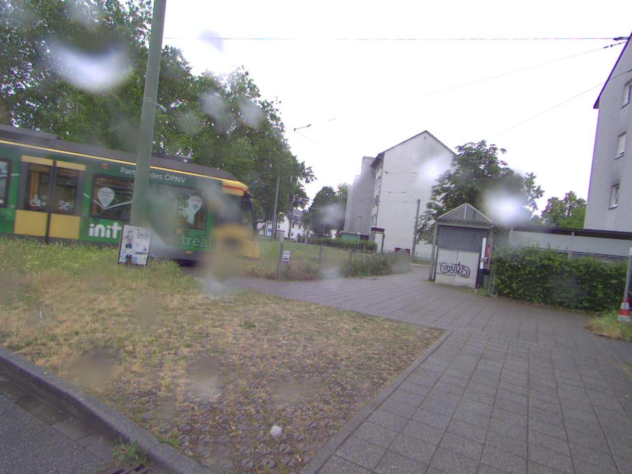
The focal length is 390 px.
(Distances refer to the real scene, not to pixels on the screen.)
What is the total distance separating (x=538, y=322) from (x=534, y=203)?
66.2 metres

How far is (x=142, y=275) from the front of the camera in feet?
27.5

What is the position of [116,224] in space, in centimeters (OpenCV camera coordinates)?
(-599, -34, 1155)

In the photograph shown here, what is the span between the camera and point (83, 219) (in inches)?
440

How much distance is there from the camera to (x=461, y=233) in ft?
52.6

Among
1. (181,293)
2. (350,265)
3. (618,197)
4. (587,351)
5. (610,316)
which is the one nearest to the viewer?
(587,351)

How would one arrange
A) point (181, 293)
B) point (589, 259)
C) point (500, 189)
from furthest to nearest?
point (500, 189) > point (589, 259) > point (181, 293)

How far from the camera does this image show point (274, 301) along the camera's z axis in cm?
819

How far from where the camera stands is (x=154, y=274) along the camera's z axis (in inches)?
352

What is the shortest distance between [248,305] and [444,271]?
35.4ft

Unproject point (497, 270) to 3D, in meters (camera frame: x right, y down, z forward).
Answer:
(5.83, 1.05, 12.63)

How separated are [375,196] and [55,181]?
169 feet

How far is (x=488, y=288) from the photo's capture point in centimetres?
1584

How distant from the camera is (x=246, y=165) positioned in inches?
1320

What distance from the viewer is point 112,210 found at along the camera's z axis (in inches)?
453

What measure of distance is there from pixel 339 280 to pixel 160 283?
6.99 meters

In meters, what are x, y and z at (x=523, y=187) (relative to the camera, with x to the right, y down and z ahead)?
(34.34, -7.87, 65.57)

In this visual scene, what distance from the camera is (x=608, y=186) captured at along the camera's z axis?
21960 mm

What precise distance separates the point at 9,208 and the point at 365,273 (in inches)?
501

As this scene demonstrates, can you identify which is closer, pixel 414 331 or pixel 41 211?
pixel 414 331

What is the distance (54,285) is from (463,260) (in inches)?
540

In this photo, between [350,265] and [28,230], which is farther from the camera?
[350,265]

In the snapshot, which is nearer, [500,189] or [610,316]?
[610,316]
